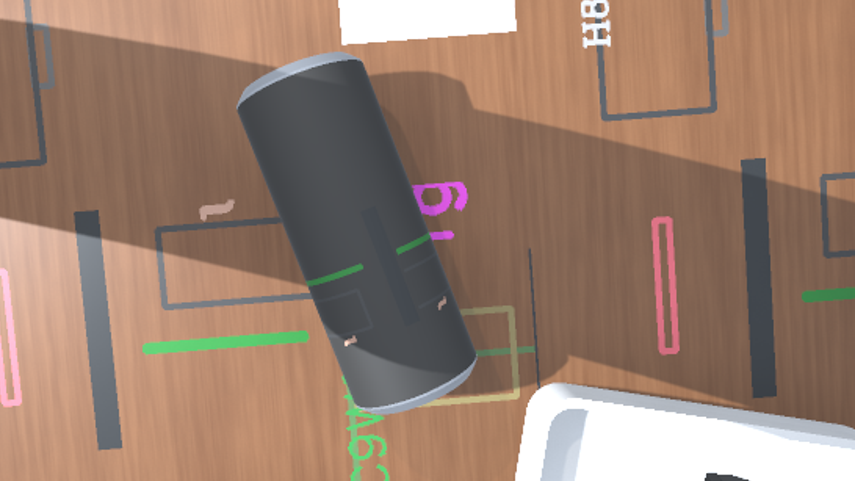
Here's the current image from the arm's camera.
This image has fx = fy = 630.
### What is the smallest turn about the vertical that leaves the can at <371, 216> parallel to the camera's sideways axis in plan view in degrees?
Approximately 69 degrees.

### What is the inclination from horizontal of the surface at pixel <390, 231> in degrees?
Approximately 29 degrees.

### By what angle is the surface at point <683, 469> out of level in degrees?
Approximately 0 degrees.

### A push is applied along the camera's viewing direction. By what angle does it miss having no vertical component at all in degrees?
Approximately 85 degrees.

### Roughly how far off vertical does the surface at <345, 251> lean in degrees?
Approximately 78 degrees.

